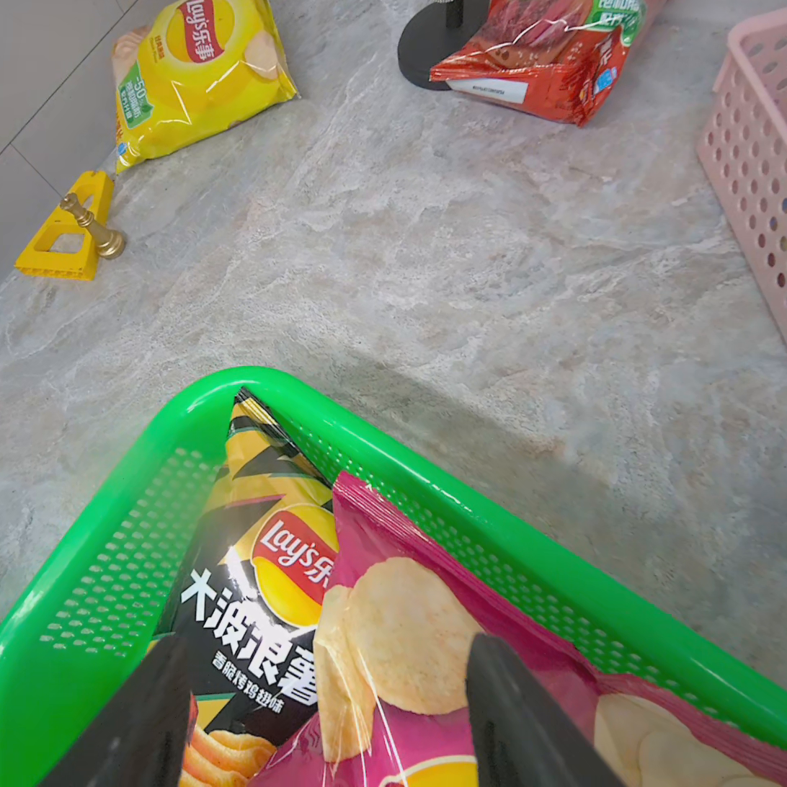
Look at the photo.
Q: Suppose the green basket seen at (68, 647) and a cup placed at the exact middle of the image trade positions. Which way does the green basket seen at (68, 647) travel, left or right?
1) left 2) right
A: 2)
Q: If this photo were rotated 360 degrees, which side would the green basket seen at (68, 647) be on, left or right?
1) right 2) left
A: 2)
